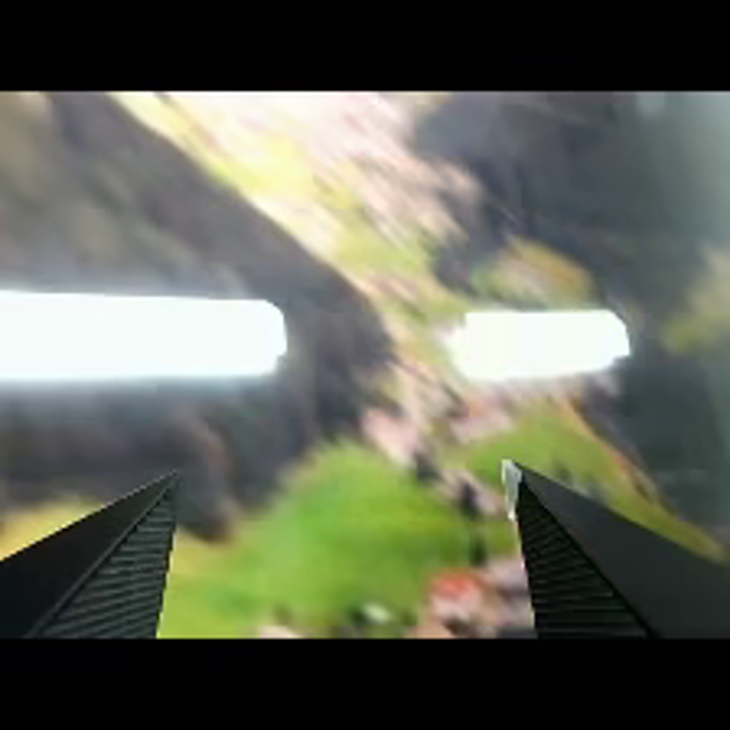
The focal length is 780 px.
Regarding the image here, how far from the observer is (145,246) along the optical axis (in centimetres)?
36.8

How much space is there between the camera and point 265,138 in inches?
16.45

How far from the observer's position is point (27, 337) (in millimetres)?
332

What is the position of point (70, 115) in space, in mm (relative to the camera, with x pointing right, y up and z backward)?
(-123, 120, -357)

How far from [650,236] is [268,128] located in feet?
1.164

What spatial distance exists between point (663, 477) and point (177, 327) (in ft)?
1.309

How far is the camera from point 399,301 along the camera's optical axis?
455 millimetres

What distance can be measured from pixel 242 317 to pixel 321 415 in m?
0.066

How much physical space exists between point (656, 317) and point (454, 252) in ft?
0.720

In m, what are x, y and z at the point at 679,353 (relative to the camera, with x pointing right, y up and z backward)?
(0.272, 0.019, -0.628)

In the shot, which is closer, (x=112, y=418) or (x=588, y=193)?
(x=112, y=418)

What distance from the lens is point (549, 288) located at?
0.540 meters

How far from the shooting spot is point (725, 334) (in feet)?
2.214

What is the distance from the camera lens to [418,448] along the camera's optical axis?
0.447m

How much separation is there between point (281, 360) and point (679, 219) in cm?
42.6

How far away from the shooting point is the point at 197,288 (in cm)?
38.1

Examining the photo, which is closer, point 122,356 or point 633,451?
point 122,356

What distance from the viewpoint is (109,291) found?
1.165ft

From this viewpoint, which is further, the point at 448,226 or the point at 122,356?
the point at 448,226

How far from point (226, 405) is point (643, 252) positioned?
0.396m

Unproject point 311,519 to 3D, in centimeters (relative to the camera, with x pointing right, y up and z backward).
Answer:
(-1.5, -7.3, -39.9)
